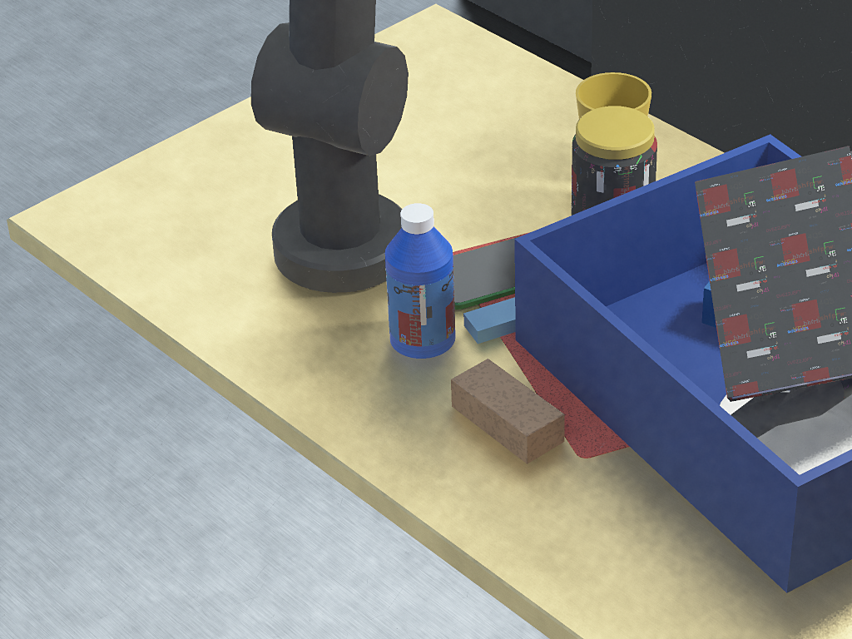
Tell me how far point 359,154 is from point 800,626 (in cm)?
62.7

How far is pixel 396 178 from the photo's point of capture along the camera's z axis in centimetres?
222.8

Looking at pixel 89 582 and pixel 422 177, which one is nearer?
pixel 422 177

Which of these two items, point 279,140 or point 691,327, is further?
point 279,140

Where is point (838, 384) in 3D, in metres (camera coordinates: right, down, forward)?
(0.358, 0.057, 1.832)

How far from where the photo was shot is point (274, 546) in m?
3.139

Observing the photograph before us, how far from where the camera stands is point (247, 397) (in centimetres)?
196.3

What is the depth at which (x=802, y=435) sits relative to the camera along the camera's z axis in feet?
6.165

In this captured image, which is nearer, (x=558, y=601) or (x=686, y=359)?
(x=558, y=601)

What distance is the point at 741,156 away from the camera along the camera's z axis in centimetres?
203.1

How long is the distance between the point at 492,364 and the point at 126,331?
67.54 inches

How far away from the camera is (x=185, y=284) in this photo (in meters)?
2.096

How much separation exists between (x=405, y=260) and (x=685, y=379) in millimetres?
304

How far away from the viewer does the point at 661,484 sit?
1848 millimetres

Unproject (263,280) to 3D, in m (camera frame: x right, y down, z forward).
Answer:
(-0.162, -0.038, 2.097)

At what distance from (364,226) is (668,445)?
0.416m

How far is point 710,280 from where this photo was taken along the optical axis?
1.847 m
